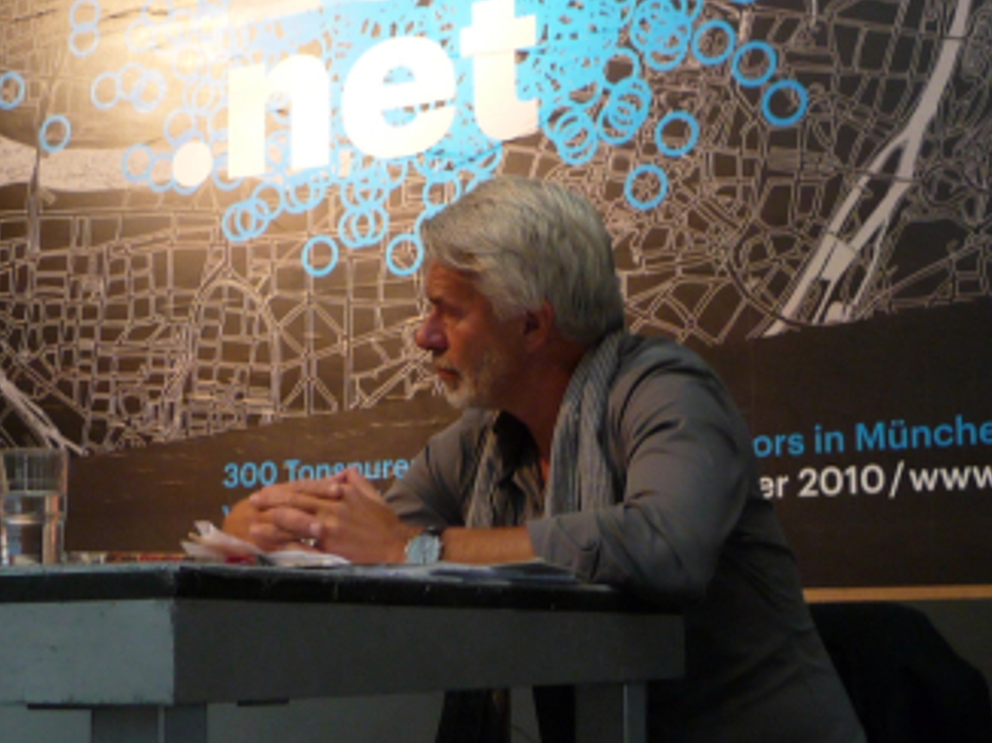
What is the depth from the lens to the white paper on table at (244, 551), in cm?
168.3
